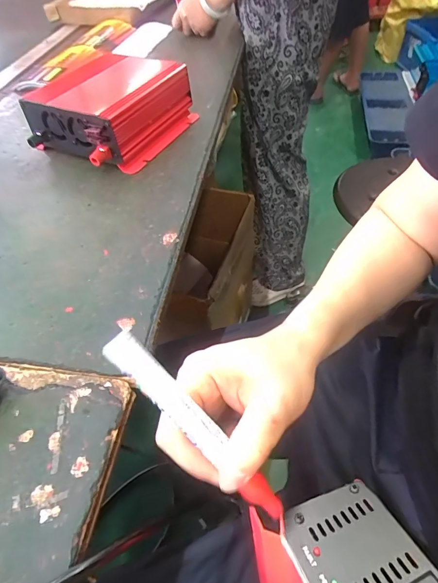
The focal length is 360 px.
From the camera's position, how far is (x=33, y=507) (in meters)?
0.21

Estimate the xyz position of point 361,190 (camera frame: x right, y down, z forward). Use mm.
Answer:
(322, -228, 809)

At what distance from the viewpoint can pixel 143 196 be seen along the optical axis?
1.312 feet

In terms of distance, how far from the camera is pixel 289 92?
0.76 m

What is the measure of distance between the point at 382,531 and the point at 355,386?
0.624 feet

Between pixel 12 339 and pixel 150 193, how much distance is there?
0.21m

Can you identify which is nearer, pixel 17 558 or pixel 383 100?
pixel 17 558

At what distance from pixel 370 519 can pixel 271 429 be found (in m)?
0.07

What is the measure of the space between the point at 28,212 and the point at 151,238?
148 millimetres

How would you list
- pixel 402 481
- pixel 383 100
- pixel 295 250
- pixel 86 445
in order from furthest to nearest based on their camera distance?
pixel 383 100
pixel 295 250
pixel 402 481
pixel 86 445

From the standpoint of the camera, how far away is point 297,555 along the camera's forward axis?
18.3 centimetres

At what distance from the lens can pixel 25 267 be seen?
0.34 m

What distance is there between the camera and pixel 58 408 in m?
0.25

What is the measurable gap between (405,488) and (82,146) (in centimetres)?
48.1

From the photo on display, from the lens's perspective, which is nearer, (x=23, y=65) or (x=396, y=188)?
(x=396, y=188)

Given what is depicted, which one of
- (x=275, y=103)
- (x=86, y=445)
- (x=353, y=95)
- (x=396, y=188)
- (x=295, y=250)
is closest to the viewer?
(x=86, y=445)

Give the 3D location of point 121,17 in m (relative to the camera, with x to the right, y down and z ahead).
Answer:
(-0.197, -0.552, 0.722)

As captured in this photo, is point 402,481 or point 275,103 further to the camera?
point 275,103

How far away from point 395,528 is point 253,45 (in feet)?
2.63

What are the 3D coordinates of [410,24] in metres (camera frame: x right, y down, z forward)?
(0.934, -1.303, 1.748)

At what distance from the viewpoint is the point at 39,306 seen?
12.09 inches

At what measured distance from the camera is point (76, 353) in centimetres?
27.8

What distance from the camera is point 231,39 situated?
729mm
